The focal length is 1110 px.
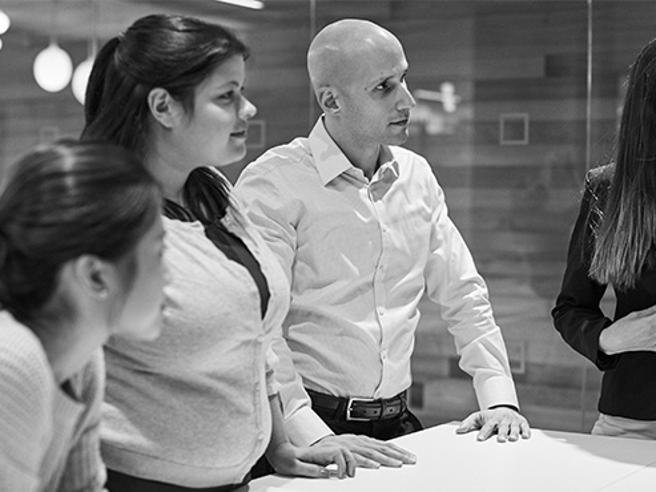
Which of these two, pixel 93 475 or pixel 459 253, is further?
pixel 459 253

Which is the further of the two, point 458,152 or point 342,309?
point 458,152

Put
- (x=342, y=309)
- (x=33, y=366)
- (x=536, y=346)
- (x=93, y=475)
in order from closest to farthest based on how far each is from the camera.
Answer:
1. (x=33, y=366)
2. (x=93, y=475)
3. (x=342, y=309)
4. (x=536, y=346)

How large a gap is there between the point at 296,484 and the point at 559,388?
3085mm

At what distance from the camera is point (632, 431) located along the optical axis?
2.93m

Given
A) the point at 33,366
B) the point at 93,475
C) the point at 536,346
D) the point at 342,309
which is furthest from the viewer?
the point at 536,346

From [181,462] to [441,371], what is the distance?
12.0 ft

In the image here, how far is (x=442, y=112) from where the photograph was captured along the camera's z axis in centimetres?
551

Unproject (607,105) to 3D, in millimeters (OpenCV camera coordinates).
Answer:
(1288, -647, 5082)

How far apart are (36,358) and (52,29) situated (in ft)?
14.1

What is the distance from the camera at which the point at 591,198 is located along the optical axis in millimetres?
3050

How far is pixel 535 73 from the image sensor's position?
17.3 ft

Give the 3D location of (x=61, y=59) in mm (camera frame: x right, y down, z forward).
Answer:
(-1286, -904, 5434)

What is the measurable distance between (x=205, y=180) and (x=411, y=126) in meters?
3.38

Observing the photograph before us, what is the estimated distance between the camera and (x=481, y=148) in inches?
214

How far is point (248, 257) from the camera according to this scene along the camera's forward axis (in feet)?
7.32

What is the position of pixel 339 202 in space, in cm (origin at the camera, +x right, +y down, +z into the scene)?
(3, -12, 303)

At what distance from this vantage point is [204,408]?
2.06 m

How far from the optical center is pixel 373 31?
317 cm

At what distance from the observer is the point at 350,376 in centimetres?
299

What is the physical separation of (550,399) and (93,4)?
2927 mm

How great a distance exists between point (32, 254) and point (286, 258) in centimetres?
159

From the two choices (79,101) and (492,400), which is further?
(79,101)
